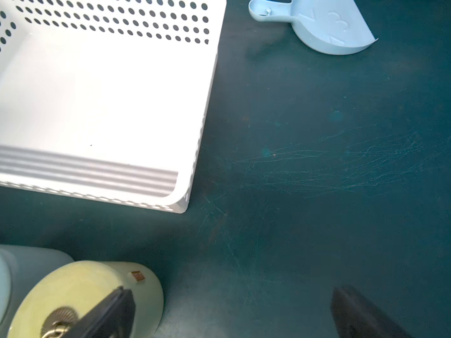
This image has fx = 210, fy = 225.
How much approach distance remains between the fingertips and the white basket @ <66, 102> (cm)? 25.8 cm
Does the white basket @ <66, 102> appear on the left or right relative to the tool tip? Left
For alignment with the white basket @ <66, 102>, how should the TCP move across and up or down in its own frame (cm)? Left: 23.6 cm, up: 4.7 cm
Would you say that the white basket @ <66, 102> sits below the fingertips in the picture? No
